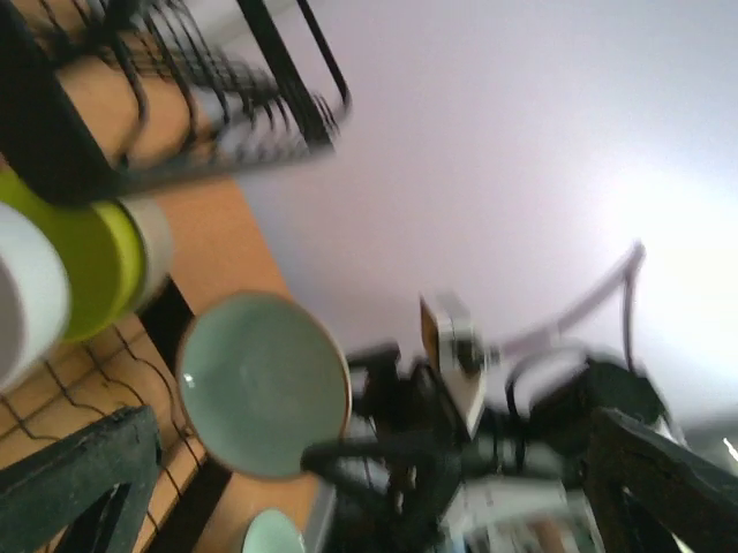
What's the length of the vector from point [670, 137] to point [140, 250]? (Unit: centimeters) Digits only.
77.2
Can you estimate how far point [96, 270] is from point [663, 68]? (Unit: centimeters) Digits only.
80.6
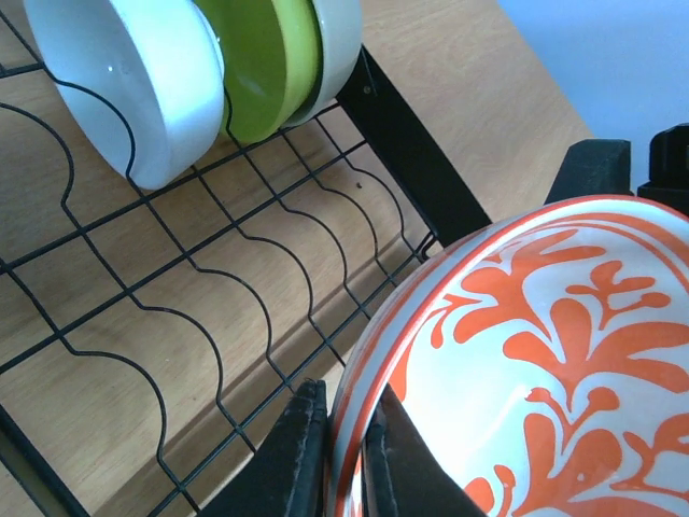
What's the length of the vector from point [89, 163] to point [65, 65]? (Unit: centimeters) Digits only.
5.2
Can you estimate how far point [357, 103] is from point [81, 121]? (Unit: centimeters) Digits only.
18.5
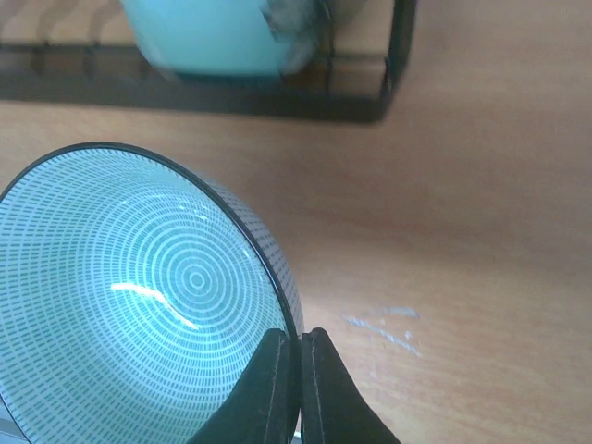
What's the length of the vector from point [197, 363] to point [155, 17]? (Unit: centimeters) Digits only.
15.1
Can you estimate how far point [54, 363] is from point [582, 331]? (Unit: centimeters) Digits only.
25.5
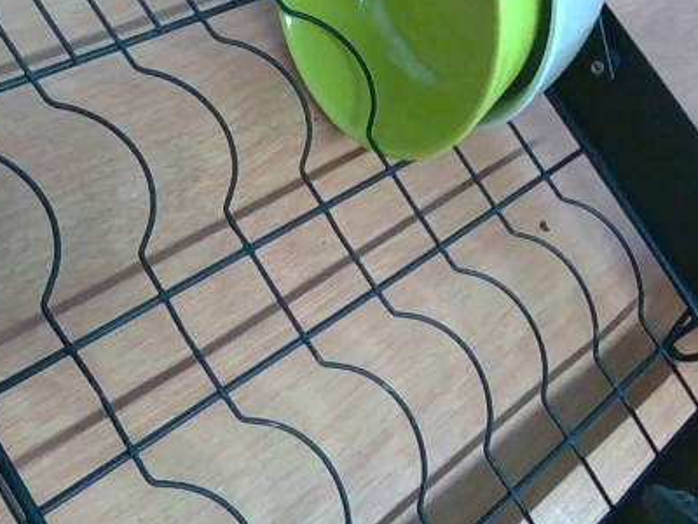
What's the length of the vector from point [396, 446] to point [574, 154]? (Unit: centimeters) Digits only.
17.8
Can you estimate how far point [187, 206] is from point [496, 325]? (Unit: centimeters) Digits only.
14.2
